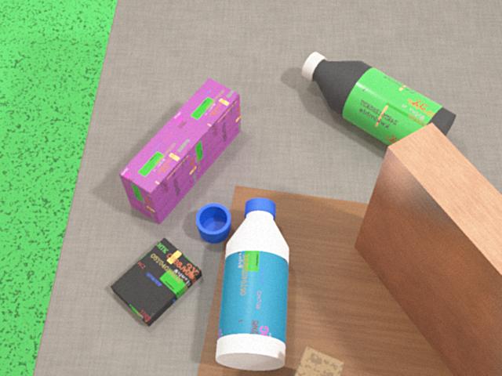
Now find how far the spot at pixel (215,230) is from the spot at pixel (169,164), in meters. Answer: 0.084m.
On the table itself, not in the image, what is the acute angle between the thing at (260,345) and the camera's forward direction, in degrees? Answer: 4 deg.
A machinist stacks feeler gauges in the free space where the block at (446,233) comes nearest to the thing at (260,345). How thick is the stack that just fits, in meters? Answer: 0.069m.
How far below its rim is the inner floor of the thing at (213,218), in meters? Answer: 0.022m.
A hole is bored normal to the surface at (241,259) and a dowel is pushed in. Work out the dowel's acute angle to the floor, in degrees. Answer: 63 deg.
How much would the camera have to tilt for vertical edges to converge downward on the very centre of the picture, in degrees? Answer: 30 deg.
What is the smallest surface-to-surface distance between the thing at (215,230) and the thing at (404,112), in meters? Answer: 0.167m.
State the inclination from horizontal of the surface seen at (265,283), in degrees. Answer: 19 deg.
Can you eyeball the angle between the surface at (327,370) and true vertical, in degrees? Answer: 90 deg.
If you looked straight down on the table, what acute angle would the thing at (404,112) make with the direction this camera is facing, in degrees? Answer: 50 deg.
